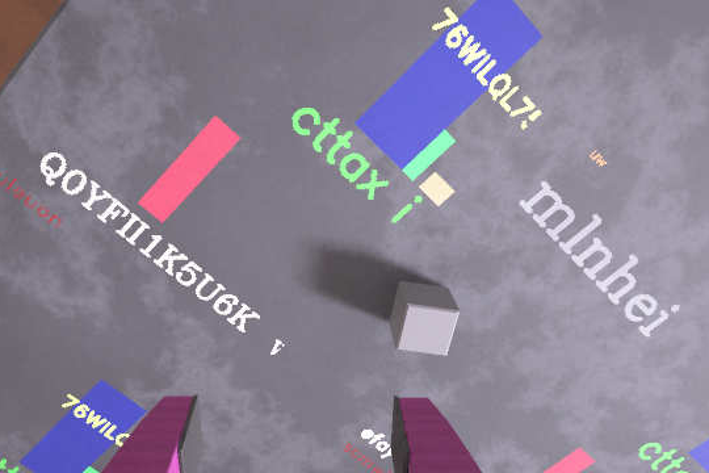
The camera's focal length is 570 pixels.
Find the gripper displacement, left-right and up-down in the camera view, that aligns it with pixel 264,45. Use inches. Answer in JSON. Use signs: + is right and up.
=> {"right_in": -0.5, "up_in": 2.5}
Is the block positioned to the left or right of the gripper in this frame? Answer in JSON.
=> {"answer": "right"}
What's the horizontal offset of pixel 397,276 from the tool tip in this view in inches? Answer in JSON. Positive means right.
=> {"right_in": 1.3}
What is pixel 485,241's position relative to the fingertips, in the tool frame in inches? Answer in JSON. Use signs: + is right and up and forward.
=> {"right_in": 2.4, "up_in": 0.0, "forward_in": 3.6}
How far is the block in front of your fingers, counting only the gripper's forward direction in inches? Answer in JSON.
=> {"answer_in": 2.9}
